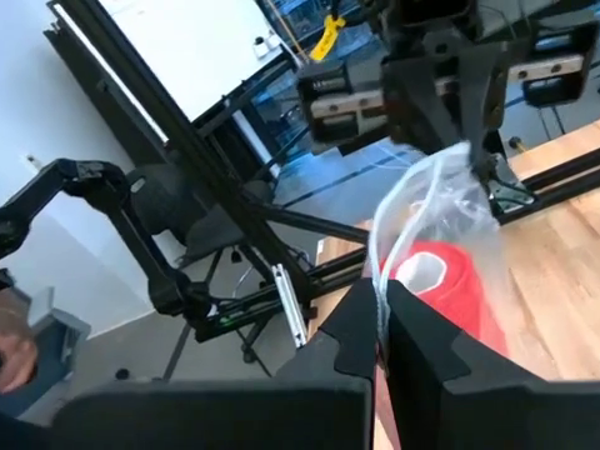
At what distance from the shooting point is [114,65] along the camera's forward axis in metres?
0.59

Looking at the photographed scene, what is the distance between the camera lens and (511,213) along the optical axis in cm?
66.1

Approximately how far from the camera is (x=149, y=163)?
3.07 meters

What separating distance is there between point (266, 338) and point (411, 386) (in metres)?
2.13

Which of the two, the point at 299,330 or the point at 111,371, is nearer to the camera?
the point at 299,330

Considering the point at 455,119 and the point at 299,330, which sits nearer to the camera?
the point at 455,119

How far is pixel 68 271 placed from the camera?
300.2cm

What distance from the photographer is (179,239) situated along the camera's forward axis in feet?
6.96

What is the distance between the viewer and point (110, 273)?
3019mm

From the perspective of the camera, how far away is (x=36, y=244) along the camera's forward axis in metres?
2.89

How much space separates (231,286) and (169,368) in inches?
24.67

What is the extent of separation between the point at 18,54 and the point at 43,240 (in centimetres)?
126.8

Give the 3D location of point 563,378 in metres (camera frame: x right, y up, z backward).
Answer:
(0.311, -0.181, -0.445)

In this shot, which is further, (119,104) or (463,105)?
(119,104)

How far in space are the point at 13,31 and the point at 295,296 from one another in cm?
324.0

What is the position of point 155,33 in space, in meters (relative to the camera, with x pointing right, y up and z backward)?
(-1.036, 1.392, -3.043)

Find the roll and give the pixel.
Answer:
[444, 285]

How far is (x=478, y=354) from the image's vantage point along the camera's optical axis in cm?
6.2
